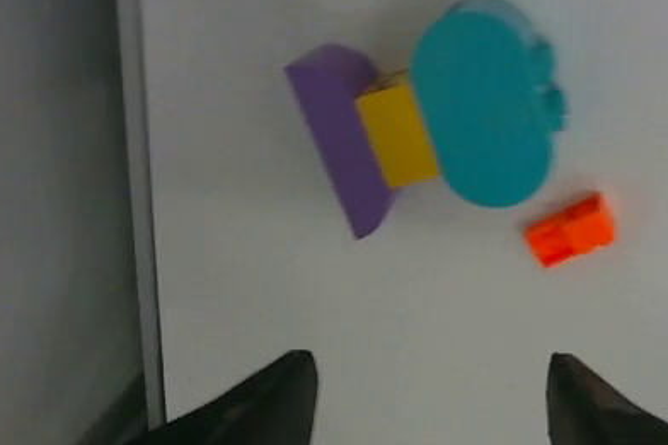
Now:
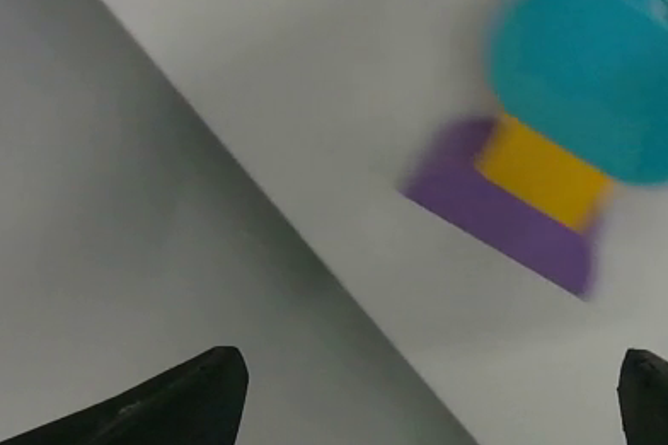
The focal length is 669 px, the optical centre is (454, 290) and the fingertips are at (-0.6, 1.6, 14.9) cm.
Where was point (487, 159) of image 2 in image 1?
[368, 97]
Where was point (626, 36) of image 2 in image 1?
[512, 90]
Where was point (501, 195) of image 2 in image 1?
[358, 128]
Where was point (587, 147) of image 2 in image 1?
[440, 140]
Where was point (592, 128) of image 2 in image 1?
[452, 131]
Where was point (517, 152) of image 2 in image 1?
[392, 108]
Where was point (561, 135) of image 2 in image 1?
[429, 120]
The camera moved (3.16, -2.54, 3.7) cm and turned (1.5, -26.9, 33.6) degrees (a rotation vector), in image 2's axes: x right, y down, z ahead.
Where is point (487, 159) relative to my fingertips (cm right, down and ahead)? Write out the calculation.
In image 1: (368, 97)
Lens distortion: small
With the camera's turn undone = (368, 97) rotated by (-1.5, 26.9, -33.6) degrees = (581, 102)
Parallax in x = 581 - 487 = 94 px
Pixels from centre = 581 - 454 = 127 px
Depth = (focal length × move right - pixels from centre × move ahead) / parallax = (669 × 3.16 - 127 × 3.7) / 94 = (2114.04 - 469.9) / 94 = 1644.14 / 94 = 17.5 cm
Right of the camera = (x - centre x) × depth / focal length = (487 - 454) × 17.5 / 669 = 0.9 cm
Down from the camera = (y - centre y) × depth / focal length = (159 - 290) × 17.5 / 669 = -3.4 cm
Offset = (right, down, depth) - fingertips = (0.9, -3.4, 17.5) - (-0.6, 1.6, 14.9) = (1.5, -5.0, 2.6) cm
If I closed now, would that point be between the fingertips? no
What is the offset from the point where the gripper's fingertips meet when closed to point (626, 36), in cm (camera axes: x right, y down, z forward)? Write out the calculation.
In image 1: (512, 90)
Lens distortion: small
With the camera's turn undone = (512, 90) rotated by (-1.5, 26.9, -33.6) degrees = (705, -9)
Parallax in x = 705 - 626 = 79 px
Pixels from centre = 705 - 454 = 251 px
Depth = (focal length × move right - pixels from centre × move ahead) / parallax = (669 × 3.16 - 251 × 3.7) / 79 = (2114.04 - 928.7) / 79 = 1185.34 / 79 = 15.0 cm
Right of the camera = (x - centre x) × depth / focal length = (626 - 454) × 15.0 / 669 = 3.9 cm
Down from the camera = (y - centre y) × depth / focal length = (36 - 290) × 15.0 / 669 = -5.7 cm
Offset = (right, down, depth) - fingertips = (3.9, -5.7, 15.0) - (-0.6, 1.6, 14.9) = (4.5, -7.3, 0.1) cm
If I closed now, would that point be between the fingertips? no
